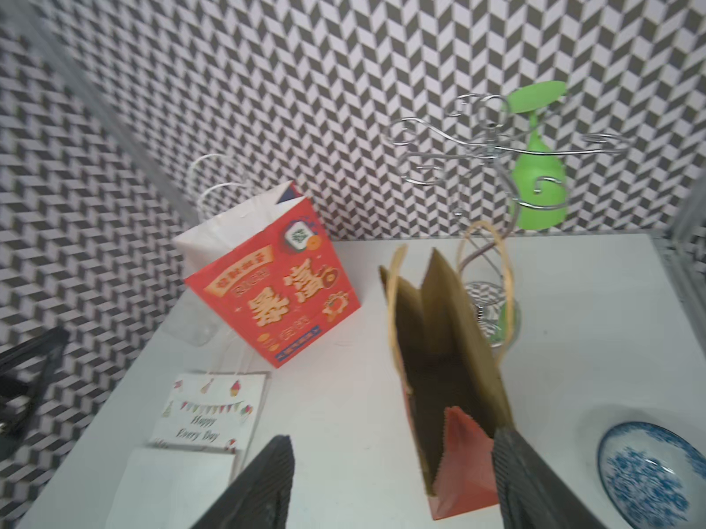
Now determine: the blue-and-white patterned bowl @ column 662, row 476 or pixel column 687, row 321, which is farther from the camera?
pixel column 687, row 321

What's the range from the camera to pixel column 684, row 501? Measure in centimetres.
30.1 centimetres

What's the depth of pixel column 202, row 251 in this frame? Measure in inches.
19.9 inches

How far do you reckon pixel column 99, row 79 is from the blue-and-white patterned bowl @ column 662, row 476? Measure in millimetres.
1073 millimetres

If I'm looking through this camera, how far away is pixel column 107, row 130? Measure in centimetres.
71.2 centimetres

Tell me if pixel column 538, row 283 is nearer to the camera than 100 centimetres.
yep

